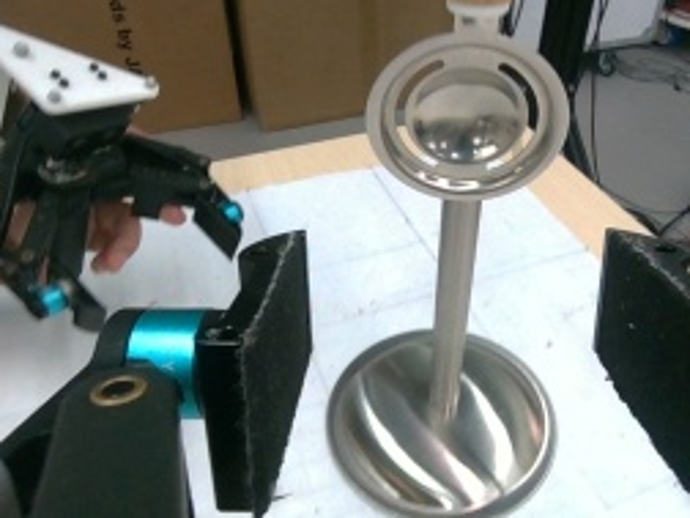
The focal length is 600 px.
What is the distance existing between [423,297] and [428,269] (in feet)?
0.108

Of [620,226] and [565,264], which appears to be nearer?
[565,264]

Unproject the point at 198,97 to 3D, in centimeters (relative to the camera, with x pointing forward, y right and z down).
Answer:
(202.3, -48.2, -53.9)

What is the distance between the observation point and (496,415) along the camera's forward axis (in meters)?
0.374

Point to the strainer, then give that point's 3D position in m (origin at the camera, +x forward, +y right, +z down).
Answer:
(475, 116), at (0.225, 0.050, -0.055)

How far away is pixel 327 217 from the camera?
557 mm

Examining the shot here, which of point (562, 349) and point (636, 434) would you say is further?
point (562, 349)

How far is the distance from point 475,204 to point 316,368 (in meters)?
0.202

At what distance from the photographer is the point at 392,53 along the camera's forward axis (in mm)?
1999

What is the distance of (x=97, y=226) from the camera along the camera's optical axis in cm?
40.5

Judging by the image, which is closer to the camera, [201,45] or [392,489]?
[392,489]

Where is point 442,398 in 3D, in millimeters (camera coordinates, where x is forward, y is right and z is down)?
(370, 62, 87)

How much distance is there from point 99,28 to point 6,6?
0.761 ft

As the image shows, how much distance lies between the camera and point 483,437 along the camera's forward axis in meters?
0.363

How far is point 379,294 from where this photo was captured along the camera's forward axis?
475 mm

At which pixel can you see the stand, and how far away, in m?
(442, 437), 0.365 m

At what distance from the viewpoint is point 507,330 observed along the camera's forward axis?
439mm

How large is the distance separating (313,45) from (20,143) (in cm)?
167.6

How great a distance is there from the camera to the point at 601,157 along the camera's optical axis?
6.018ft
